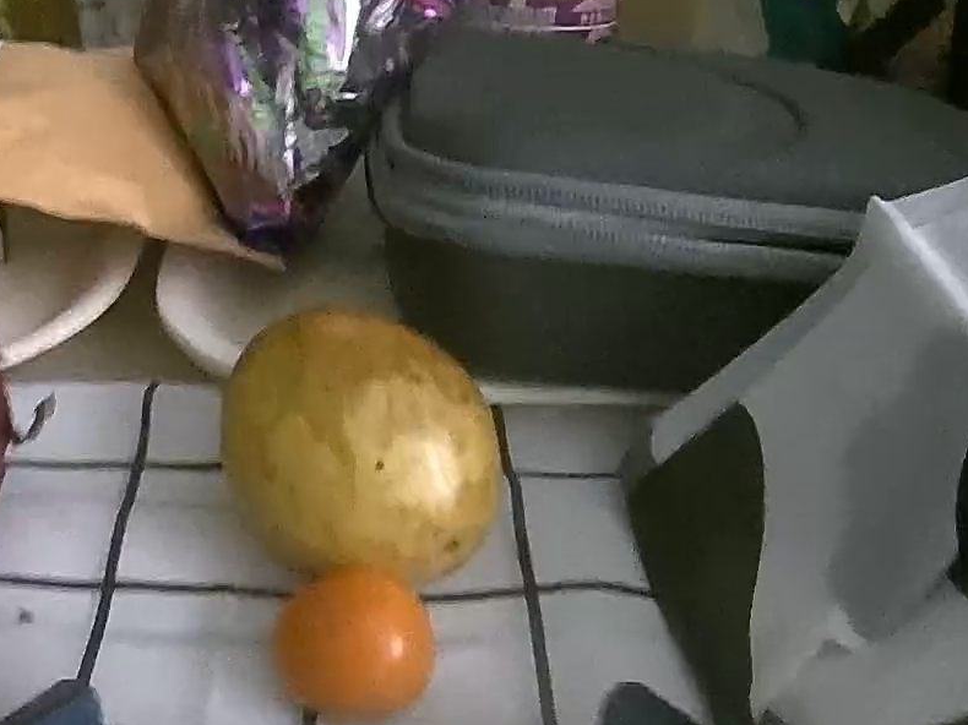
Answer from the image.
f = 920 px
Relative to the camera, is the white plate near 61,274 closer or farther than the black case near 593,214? farther
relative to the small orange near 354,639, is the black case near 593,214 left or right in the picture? right
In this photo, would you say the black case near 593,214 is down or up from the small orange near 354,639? up
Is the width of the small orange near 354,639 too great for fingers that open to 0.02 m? yes
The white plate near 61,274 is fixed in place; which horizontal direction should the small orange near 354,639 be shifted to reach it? left
